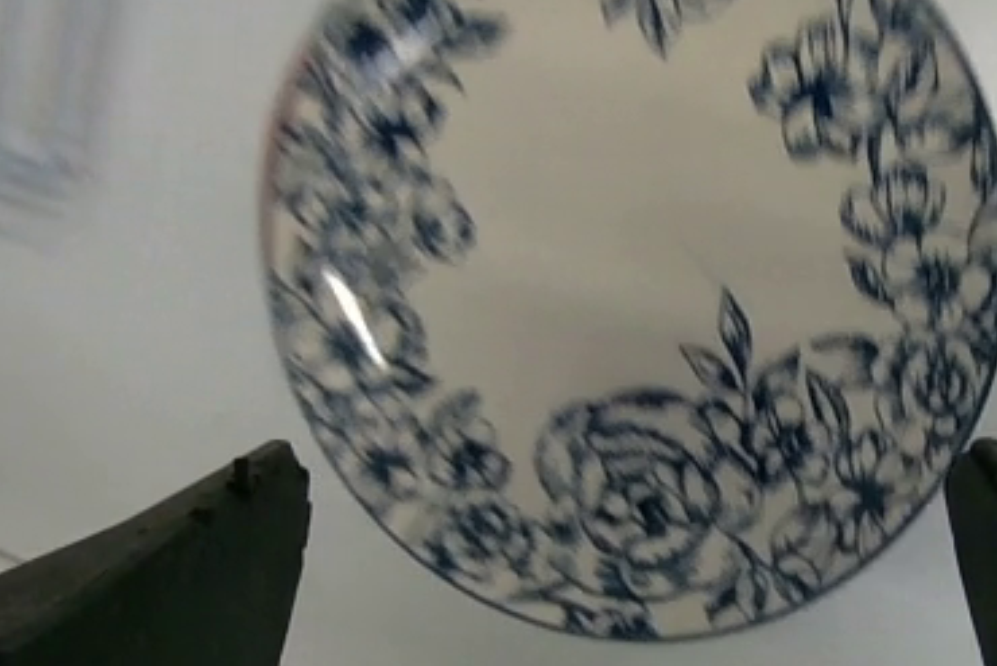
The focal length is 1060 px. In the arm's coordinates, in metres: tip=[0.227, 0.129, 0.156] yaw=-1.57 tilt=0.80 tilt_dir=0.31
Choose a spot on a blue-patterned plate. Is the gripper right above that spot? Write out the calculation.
Blue-patterned plate: pixel (634, 219)
Where the gripper would land: (790, 338)
Error right in the image: about -0.045 m
Error up in the image: about 0.032 m
Image right, in the arm's axes = (cos(yaw), sin(yaw)) = (cos(-1.57), sin(-1.57)) = (0.001, -1.000)
Image up, in the arm's axes = (-sin(yaw), cos(yaw)) = (1.000, 0.001)
Move = error right * image right + error up * image up = -0.045 * (0.001, -1.000) + 0.032 * (1.000, 0.001) = (0.032, 0.045) m
New position = tip + move = (0.227, 0.129) + (0.032, 0.045) = (0.259, 0.174) m
Distance to move = sqrt(0.032^2 + 0.045^2) = 0.055 m
Lined up (within 0.02 m)? 0.055 >= 0.02, so no
